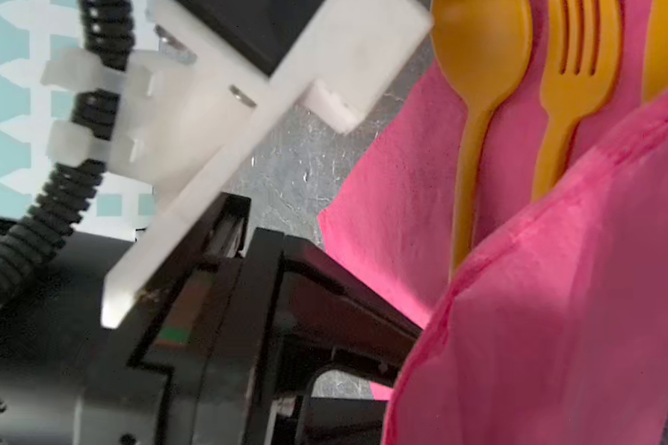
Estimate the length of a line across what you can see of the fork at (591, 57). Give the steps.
True span ≈ 2.0 cm
Edges: (547, 56), (619, 58)
Span in the image = sqrt((619 - 547)^2 + (58 - 56)^2) = 72 px
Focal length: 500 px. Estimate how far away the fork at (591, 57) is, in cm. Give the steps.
Distance = focal length * true span / span in the image = 500 * 2.0 / 72 = 13.9 cm
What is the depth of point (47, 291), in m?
0.12
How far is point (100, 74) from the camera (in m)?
0.10
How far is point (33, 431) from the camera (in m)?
0.11
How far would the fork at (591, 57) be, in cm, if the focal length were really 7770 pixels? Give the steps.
Distance = focal length * true span / span in the image = 7770 * 2.0 / 72 = 215.8 cm
